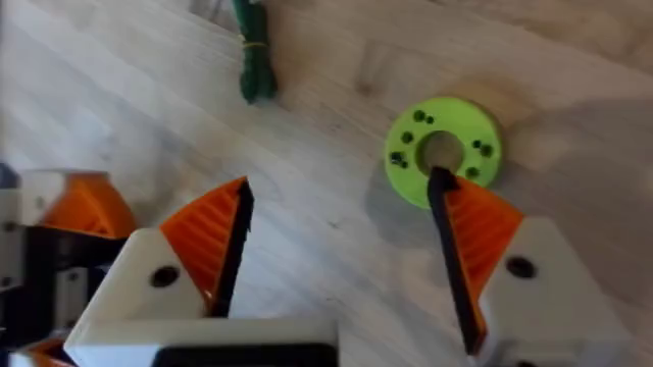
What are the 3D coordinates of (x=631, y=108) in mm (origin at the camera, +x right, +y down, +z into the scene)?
(211, -49, 261)

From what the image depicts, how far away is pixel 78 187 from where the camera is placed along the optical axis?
0.26 meters

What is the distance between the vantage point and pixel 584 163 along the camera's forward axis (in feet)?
0.91

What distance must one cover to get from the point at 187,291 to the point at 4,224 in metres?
0.25

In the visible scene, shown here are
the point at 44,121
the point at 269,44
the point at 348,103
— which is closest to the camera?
the point at 348,103

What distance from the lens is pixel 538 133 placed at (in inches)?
11.36

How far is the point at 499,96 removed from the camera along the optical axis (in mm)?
299

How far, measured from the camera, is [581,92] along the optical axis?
10.79 inches

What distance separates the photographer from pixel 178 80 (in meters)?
0.47

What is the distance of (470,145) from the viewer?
292mm

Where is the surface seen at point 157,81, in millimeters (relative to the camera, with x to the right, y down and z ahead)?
(-224, -127, 483)

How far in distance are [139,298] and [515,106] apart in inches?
11.32

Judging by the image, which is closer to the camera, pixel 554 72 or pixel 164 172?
pixel 554 72

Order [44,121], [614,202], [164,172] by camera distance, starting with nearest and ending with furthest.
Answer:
1. [614,202]
2. [164,172]
3. [44,121]

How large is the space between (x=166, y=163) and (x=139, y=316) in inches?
15.68

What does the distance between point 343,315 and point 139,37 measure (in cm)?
44.3

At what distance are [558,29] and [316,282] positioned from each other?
304 mm

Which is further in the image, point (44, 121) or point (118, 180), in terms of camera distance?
point (44, 121)

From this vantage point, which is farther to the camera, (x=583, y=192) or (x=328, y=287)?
(x=328, y=287)

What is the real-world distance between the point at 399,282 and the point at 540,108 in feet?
0.62

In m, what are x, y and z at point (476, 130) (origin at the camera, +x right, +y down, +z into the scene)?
(0.113, -0.037, 0.290)

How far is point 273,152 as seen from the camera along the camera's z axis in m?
0.40

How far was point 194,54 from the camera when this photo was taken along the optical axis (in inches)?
17.82
